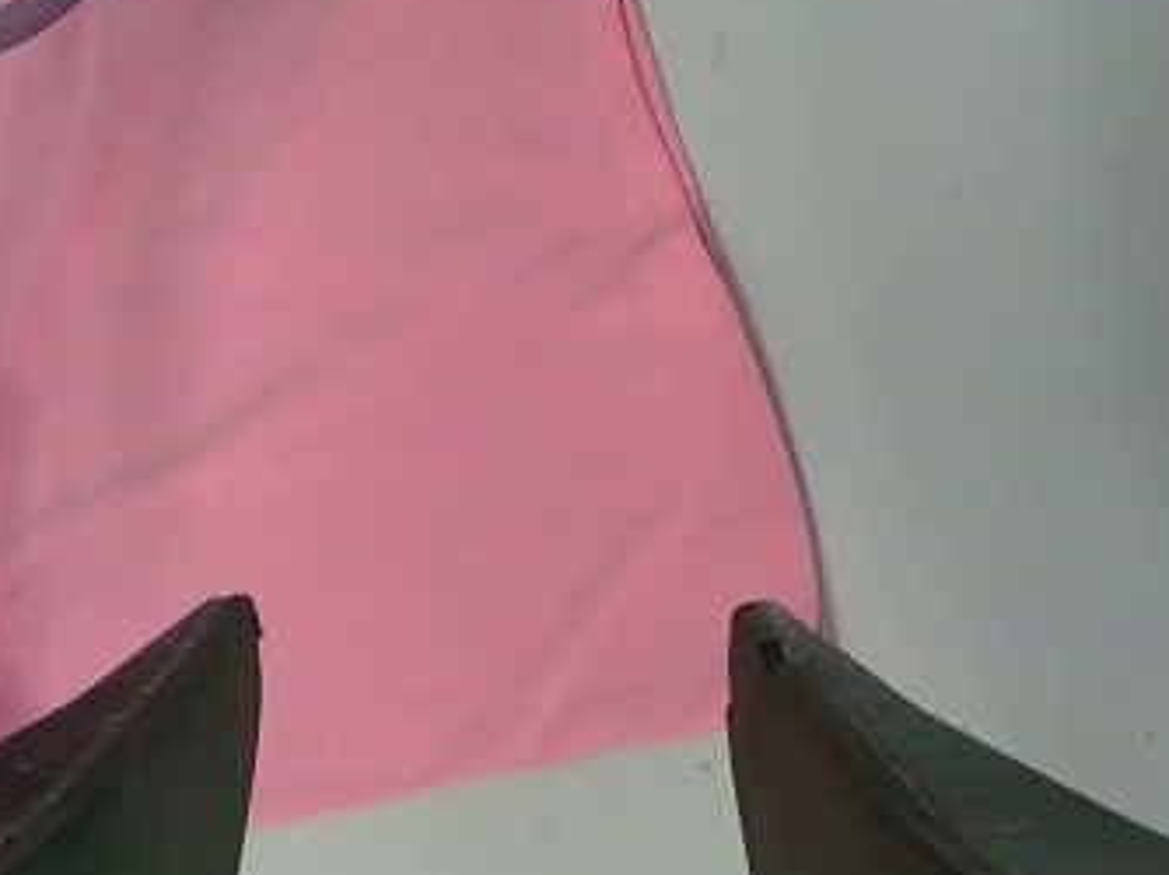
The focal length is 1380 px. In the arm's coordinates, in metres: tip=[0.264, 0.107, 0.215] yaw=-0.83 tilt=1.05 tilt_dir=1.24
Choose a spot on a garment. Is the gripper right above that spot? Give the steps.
Garment: pixel (295, 285)
Spot straight below the gripper: (1082, 514)
Offset right in the picture ≈ -0.248 m
Offset up in the picture ≈ 0.068 m
Picture right, in the arm's axes = (cos(yaw), sin(yaw)) = (cos(-0.83), sin(-0.83)) = (0.675, -0.738)
Picture up, in the arm's axes = (-sin(yaw), cos(yaw)) = (0.738, 0.675)
Move = offset right × picture right + offset up × picture up = -0.248 × (0.675, -0.738) + 0.068 × (0.738, 0.675) = (-0.117, 0.229) m
New position = tip + move = (0.264, 0.107) + (-0.117, 0.229) = (0.147, 0.336) m
Distance to move = √((-0.117)² + 0.229²) = 0.257 m
Lined up (within 0.02 m)? 0.257 ≥ 0.02, so no
